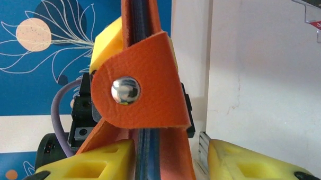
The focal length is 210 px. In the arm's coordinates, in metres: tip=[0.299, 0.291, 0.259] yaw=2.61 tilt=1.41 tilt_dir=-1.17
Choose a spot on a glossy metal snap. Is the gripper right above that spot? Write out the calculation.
Glossy metal snap: at (125, 90)
Going straight down, the gripper lands at: (171, 148)
Gap right in the picture ≈ 0.024 m (as if seen from straight overhead; perspective puts the point's pixel left of the landing spot)
Gap up in the picture ≈ 0.024 m
Picture right, in the arm's axes = (cos(yaw), sin(yaw)) = (cos(2.61), sin(2.61)) = (-0.862, 0.507)
Picture up, in the arm's axes = (-sin(yaw), cos(yaw)) = (-0.507, -0.862)
Move = gap right * picture right + gap up * picture up = 0.024 * (-0.862, 0.507) + 0.024 * (-0.507, -0.862) = (-0.033, -0.009) m
Goal = tip + move = (0.299, 0.291) + (-0.033, -0.009) = (0.266, 0.282) m
Distance to move = sqrt((-0.033)^2 + (-0.009)^2) = 0.034 m
Lined up (within 0.02 m)? 0.034 >= 0.02, so no
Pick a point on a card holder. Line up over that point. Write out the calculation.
Card holder: at (143, 84)
Going straight down, the gripper lands at: (171, 148)
Gap right in the picture ≈ 0.024 m (as if seen from straight overhead; perspective puts the point's pixel left of the landing spot)
Gap up in the picture ≈ 0.027 m
Picture right, in the arm's axes = (cos(yaw), sin(yaw)) = (cos(2.61), sin(2.61)) = (-0.862, 0.507)
Picture up, in the arm's axes = (-sin(yaw), cos(yaw)) = (-0.507, -0.862)
Move = gap right * picture right + gap up * picture up = 0.024 * (-0.862, 0.507) + 0.027 * (-0.507, -0.862) = (-0.034, -0.011) m
Goal = tip + move = (0.299, 0.291) + (-0.034, -0.011) = (0.265, 0.280) m
Distance to move = sqrt((-0.034)^2 + (-0.011)^2) = 0.036 m
Lined up already (within 0.02 m)? 0.036 >= 0.02, so no
